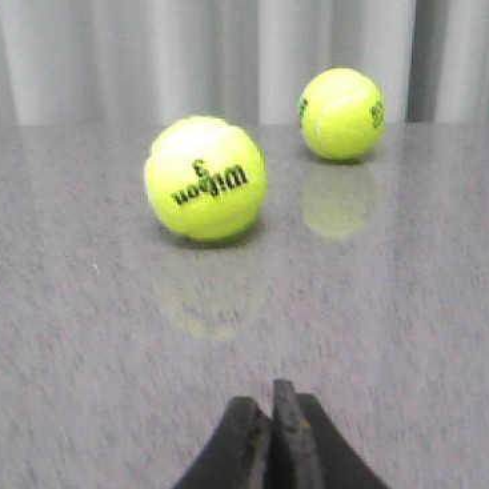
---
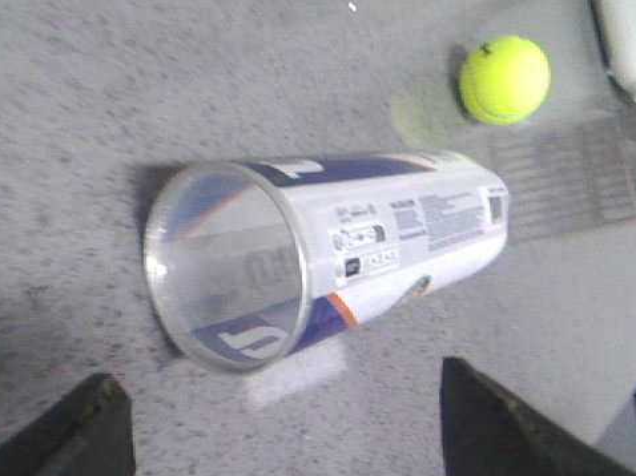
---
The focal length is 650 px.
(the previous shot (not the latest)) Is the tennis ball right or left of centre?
right
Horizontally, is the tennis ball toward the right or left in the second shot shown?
right
